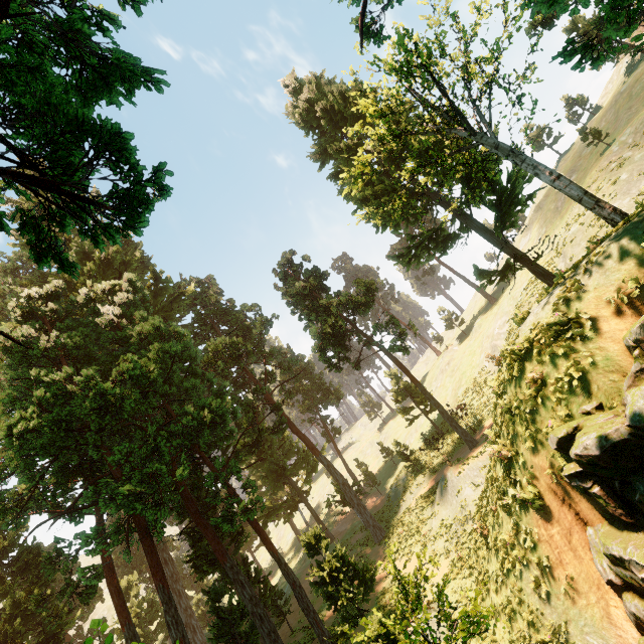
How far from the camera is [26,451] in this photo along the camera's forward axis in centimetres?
1652

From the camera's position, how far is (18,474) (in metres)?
16.9

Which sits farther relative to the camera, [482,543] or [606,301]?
[482,543]

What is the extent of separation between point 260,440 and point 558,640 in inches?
988

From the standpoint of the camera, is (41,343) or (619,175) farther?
(619,175)

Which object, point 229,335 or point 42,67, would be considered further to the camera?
point 229,335

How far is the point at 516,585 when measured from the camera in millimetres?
11102

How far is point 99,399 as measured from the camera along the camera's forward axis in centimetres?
1783

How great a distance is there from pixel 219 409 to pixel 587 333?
1844cm

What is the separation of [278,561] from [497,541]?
42.7 ft

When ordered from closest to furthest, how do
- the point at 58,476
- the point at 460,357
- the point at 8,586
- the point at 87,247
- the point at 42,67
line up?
the point at 42,67, the point at 58,476, the point at 8,586, the point at 87,247, the point at 460,357

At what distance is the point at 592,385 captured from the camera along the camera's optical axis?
8359mm

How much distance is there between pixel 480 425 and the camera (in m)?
29.0

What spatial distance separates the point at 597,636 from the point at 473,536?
27.2 ft

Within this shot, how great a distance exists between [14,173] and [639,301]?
46.3 ft

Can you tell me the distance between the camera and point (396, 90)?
13.5 meters

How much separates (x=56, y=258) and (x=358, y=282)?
2064cm

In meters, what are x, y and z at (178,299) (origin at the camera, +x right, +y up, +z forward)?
(-16.50, 2.61, 37.06)

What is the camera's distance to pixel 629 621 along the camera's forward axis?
7.64m

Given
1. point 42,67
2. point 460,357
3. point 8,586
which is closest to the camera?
point 42,67

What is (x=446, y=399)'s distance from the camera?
4016 cm

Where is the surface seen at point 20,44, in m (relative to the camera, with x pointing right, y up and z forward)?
(-8.96, 8.25, 9.58)

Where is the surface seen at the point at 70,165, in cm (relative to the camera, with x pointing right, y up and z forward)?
(-671, 418, 860)
